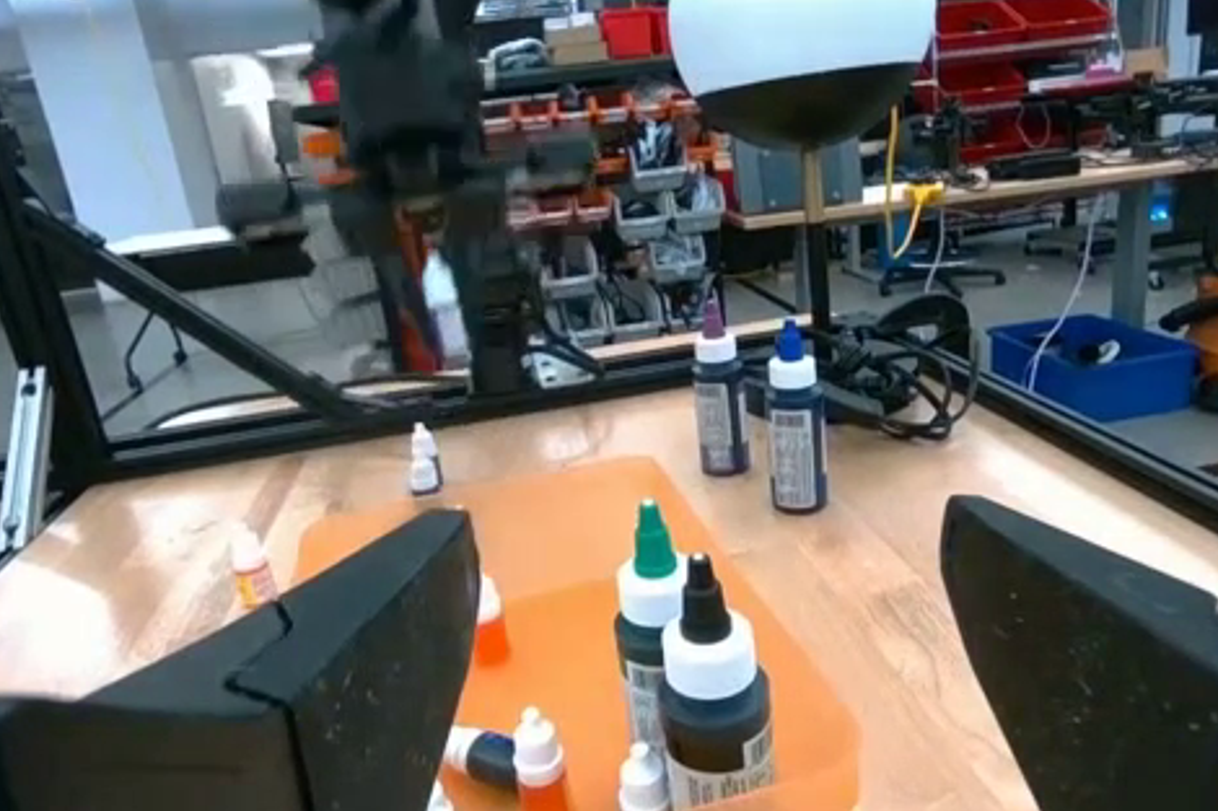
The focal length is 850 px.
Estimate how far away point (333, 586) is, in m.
0.08
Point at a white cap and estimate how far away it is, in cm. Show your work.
Pixel: (540, 760)
Edge pixels: (539, 711), (539, 786)
Size in pixels = 786 - 711 = 75 px
Actual size ~ 2.5 cm
Distance = focal length * actual size / size in pixels = 850 * 2.5 / 75 = 28.3 cm
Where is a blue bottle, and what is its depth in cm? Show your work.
Pixel: (794, 382)
Edge pixels: (793, 322), (799, 511)
Size in pixels = sqrt((799 - 793)**2 + (511 - 322)**2) = 189 px
Actual size ~ 11.5 cm
Distance = focal length * actual size / size in pixels = 850 * 11.5 / 189 = 51.7 cm
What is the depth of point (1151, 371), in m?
2.50
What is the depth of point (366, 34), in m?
0.40
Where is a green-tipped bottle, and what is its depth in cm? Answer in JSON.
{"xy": [656, 571], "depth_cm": 28.0}
